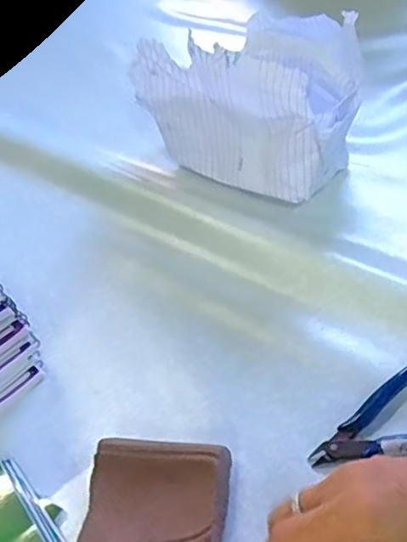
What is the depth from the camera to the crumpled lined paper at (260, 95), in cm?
63.5
